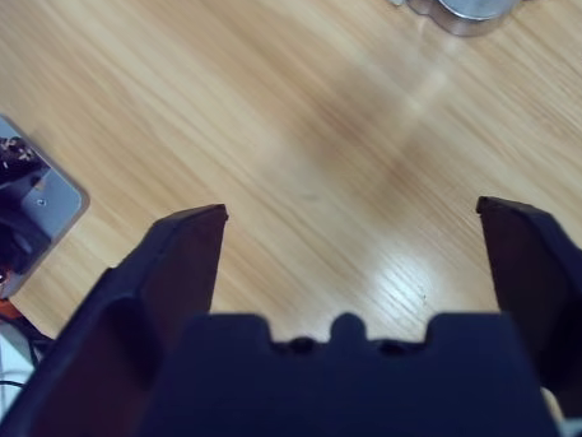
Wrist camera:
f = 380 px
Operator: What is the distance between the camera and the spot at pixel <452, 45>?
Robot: around 0.274m
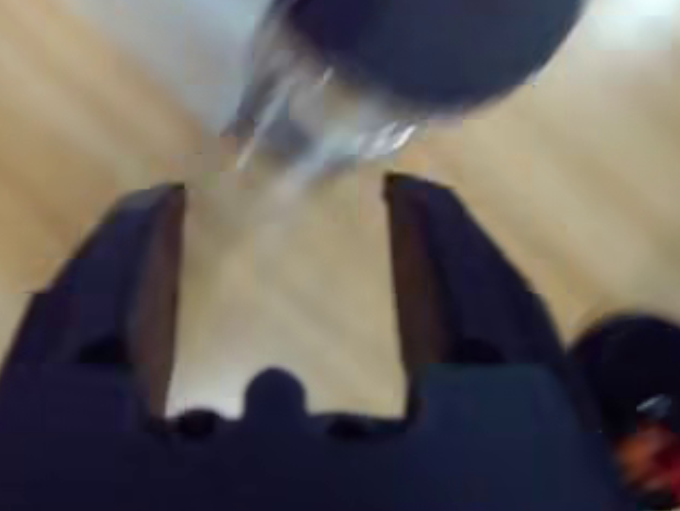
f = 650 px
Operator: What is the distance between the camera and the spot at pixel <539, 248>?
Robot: around 0.388m
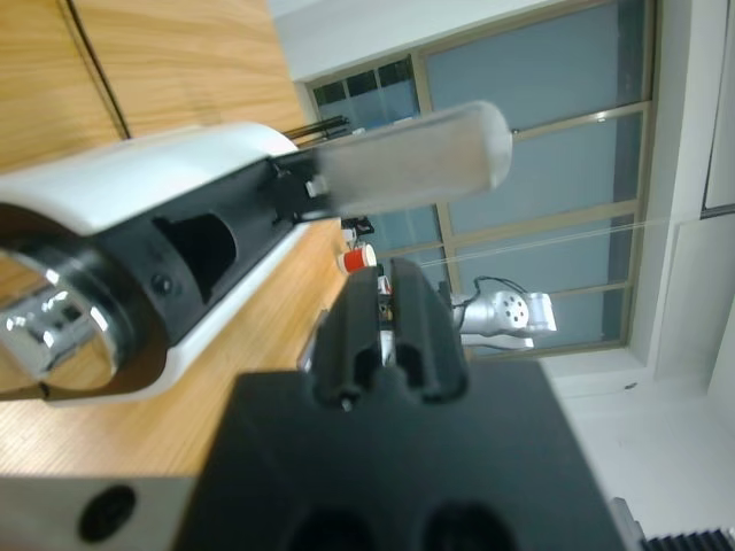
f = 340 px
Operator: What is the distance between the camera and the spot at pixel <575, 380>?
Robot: around 2.964m
